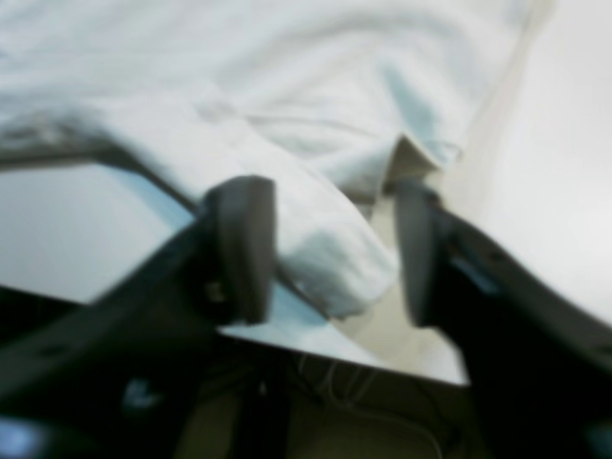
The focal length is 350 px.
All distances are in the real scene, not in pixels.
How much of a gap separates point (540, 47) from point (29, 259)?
31.5cm

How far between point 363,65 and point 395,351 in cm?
15.9

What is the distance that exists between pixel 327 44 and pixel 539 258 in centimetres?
16.7

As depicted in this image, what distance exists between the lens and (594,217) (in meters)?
0.159

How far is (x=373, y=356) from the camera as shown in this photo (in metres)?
0.165

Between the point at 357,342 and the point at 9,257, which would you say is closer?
the point at 357,342

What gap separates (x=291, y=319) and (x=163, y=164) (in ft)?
0.322

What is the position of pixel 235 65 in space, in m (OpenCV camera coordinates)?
(-0.042, -0.100, 0.217)

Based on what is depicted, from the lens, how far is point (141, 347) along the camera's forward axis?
0.067 meters

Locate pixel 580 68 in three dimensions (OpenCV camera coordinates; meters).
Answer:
(0.148, -0.087, 0.176)

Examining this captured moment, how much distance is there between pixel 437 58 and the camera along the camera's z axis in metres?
0.193

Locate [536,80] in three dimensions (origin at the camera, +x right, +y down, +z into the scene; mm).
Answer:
(125, -81, 179)

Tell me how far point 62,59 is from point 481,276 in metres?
0.292

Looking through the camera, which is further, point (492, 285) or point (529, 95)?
point (529, 95)

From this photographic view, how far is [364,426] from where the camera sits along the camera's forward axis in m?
0.809

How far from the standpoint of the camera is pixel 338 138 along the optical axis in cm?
17.2

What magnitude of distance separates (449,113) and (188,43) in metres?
0.168

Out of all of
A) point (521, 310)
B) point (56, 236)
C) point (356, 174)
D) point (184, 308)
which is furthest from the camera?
point (56, 236)

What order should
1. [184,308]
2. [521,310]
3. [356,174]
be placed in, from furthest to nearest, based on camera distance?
[356,174] → [184,308] → [521,310]

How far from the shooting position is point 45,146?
0.743 feet

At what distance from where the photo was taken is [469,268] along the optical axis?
0.244 feet

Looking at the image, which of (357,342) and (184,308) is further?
(357,342)

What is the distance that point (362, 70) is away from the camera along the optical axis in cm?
20.3
